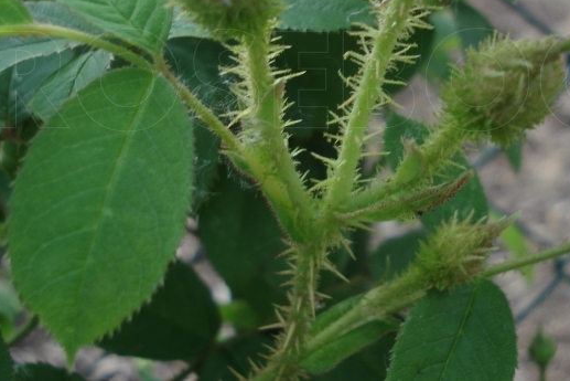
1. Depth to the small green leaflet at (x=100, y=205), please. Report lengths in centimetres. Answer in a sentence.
Looking through the camera, the small green leaflet at (x=100, y=205) is about 15.1 centimetres away.
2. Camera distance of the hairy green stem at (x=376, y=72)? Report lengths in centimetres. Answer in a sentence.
Measured from the camera, the hairy green stem at (x=376, y=72) is 16.6 centimetres away.
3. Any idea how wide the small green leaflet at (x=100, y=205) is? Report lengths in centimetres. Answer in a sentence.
The small green leaflet at (x=100, y=205) has a width of 2.5 centimetres.
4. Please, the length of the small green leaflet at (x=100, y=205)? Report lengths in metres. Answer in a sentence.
The longest visible dimension of the small green leaflet at (x=100, y=205) is 0.040 metres.
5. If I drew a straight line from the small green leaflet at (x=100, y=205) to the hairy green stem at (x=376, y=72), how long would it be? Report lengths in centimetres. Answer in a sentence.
The hairy green stem at (x=376, y=72) lies at a distance from the small green leaflet at (x=100, y=205) of about 4.6 centimetres.
